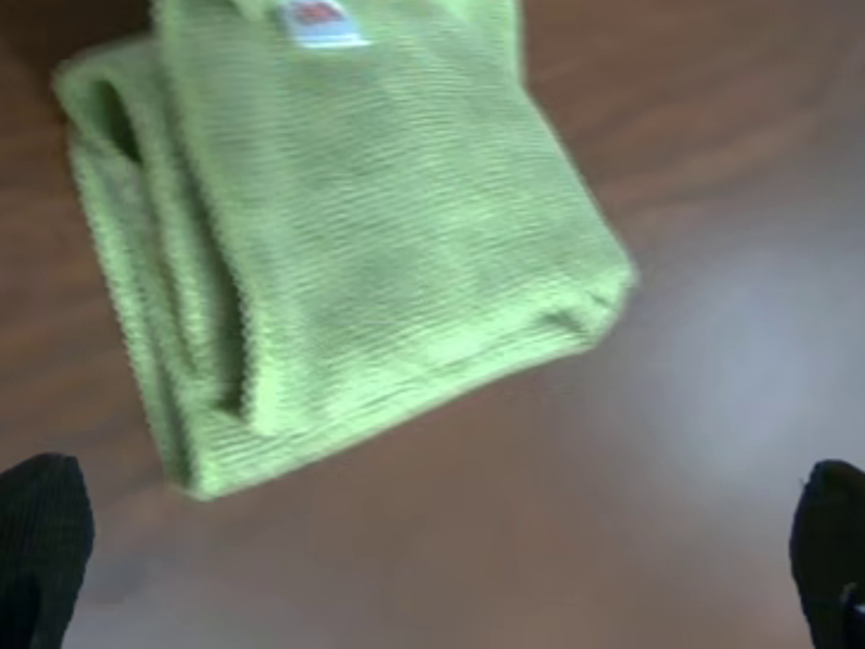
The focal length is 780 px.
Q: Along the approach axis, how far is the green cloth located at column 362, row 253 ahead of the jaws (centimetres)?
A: Roughly 8.9 cm
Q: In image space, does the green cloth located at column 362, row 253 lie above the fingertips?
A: Yes
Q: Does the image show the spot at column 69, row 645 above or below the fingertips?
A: Below
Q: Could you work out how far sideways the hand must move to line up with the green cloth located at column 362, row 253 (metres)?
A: 0.016 m left
